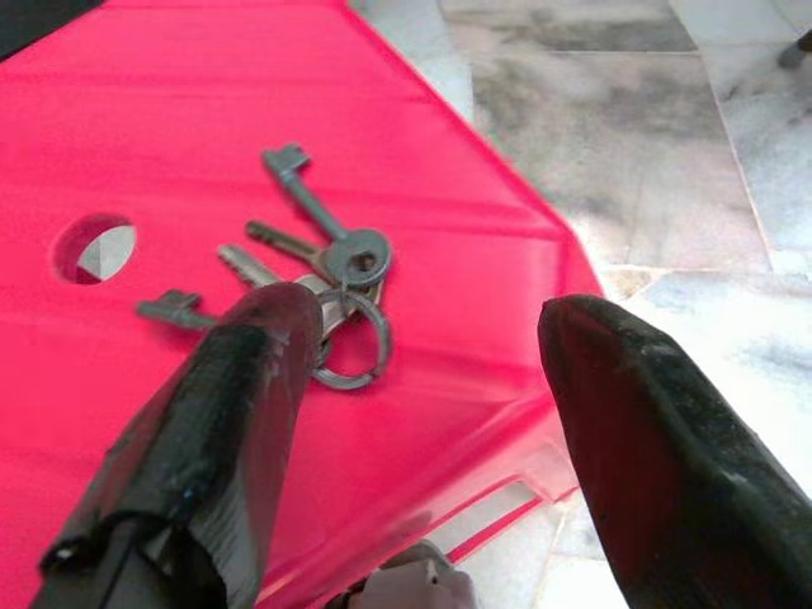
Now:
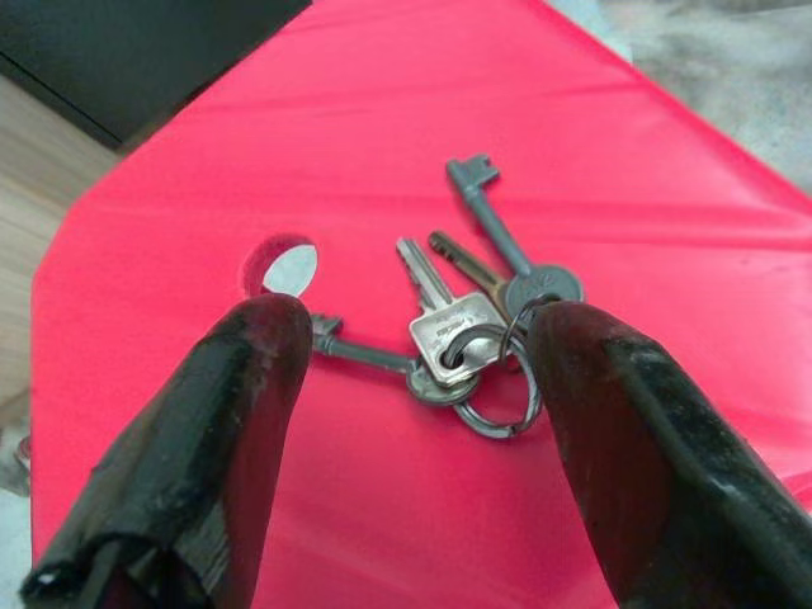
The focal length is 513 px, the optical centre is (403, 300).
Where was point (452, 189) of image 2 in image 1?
[268, 174]
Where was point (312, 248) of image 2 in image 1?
[131, 228]
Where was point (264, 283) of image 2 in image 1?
[80, 263]
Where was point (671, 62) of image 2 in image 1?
[504, 84]
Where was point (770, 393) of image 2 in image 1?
[504, 345]
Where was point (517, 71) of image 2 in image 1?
[333, 75]
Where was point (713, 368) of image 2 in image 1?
[466, 327]
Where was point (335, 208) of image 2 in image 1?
[156, 190]
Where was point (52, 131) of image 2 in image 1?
out of view
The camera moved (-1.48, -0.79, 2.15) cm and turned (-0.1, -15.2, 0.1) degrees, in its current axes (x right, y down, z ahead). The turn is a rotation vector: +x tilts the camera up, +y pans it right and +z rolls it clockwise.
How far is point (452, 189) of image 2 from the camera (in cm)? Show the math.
In image 1: (268, 174)
Lens distortion: small
Without the rotation = (268, 174) rotated by (0.1, 15.2, -0.1) degrees = (407, 177)
Shift in x = 407 - 452 = -45 px
Pixels from centre = 407 - 403 = 4 px
Depth = (focal length * move right - pixels from centre * move ahead) / shift = (513 * (-1.48) - 4 * 2.15) / (-45) = (-759.24 - 8.6) / (-45) = -767.84 / (-45) = 17.1 cm
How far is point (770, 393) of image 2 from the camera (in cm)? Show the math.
In image 1: (504, 345)
Lens distortion: small
Without the rotation = (504, 345) rotated by (0.1, 15.2, -0.1) degrees = (657, 348)
Shift in x = 657 - 770 = -113 px
Pixels from centre = 657 - 403 = 254 px
Depth = (focal length * move right - pixels from centre * move ahead) / shift = (513 * (-1.48) - 254 * 2.15) / (-113) = (-759.24 - 546.1) / (-113) = -1305.34 / (-113) = 11.6 cm
